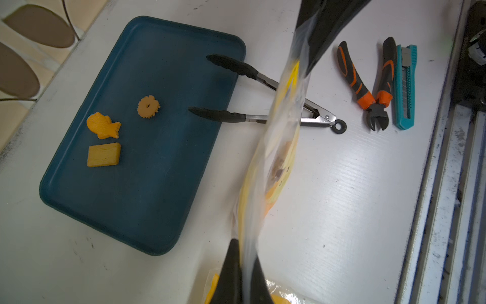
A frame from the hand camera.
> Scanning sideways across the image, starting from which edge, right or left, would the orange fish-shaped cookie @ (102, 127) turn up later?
Right
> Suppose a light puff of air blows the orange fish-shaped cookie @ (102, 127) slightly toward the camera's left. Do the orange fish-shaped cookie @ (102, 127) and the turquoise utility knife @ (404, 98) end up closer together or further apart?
Further apart
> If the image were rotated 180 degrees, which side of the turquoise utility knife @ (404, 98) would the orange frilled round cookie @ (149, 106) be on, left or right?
Right
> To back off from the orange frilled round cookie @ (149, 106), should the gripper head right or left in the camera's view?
Right
